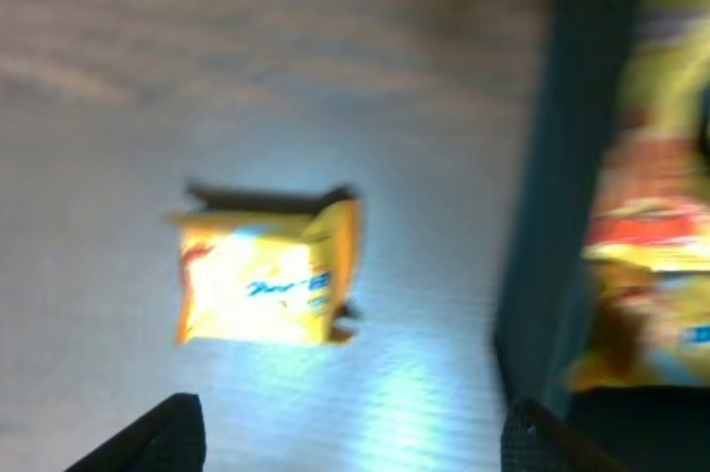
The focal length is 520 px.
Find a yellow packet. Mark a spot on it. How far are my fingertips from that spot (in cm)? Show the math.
Where the fingertips would meet: pixel (343, 422), depth ≈ 9.5 cm
Yellow packet: pixel (267, 262), depth ≈ 20.3 cm
Forward = object depth − fingertip depth = 20.3 − 9.5 = 10.8 cm
Right of the fingertips ≈ -3.1 cm
Down from the fingertips ≈ -2.5 cm
Distance = √(forward² + right² + down²) = √(10.8² + (-3.1)² + (-2.5)²) = 11.5 cm
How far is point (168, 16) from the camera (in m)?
0.200
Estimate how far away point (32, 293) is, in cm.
25.3
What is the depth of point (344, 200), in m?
0.213
